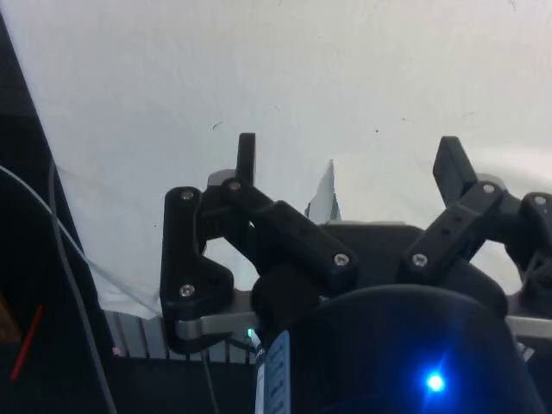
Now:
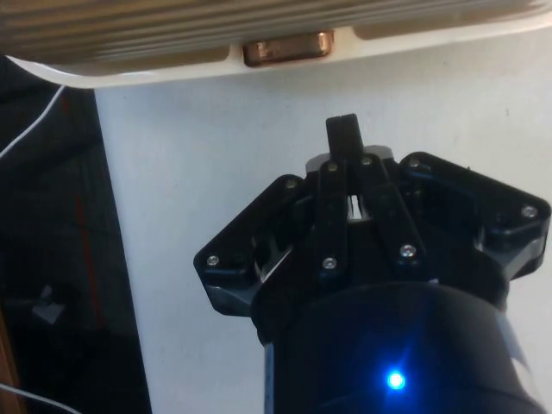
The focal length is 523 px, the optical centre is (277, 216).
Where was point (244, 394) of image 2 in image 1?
[122, 113]
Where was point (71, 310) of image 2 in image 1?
out of view
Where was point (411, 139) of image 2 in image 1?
out of view
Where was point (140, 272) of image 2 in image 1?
out of view
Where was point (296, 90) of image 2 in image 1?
out of view
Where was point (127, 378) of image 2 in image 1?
[27, 157]
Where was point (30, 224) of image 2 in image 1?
out of view
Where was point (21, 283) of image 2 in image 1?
out of view
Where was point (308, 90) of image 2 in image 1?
out of view
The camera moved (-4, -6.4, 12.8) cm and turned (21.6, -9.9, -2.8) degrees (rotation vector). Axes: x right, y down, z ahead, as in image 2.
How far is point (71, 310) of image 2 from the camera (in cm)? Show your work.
In image 1: out of view, so can't triangulate
Estimated depth ≈ 164.8 cm
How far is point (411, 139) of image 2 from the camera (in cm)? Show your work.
In image 1: out of view, so can't triangulate
Estimated depth ≈ 40.1 cm
